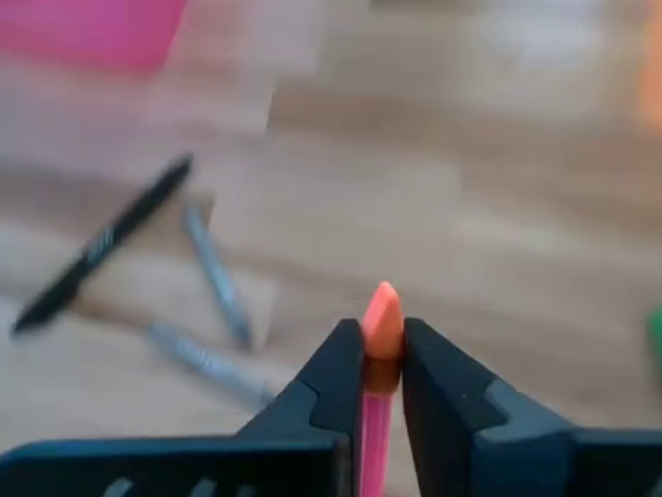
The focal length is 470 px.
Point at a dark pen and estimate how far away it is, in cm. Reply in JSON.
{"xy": [59, 294], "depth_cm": 27.1}
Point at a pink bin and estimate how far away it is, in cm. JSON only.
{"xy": [97, 33], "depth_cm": 31.4}
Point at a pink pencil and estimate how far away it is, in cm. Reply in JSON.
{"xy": [382, 323], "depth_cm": 10.2}
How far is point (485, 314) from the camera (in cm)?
23.9
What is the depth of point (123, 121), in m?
0.297
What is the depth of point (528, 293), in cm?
23.9
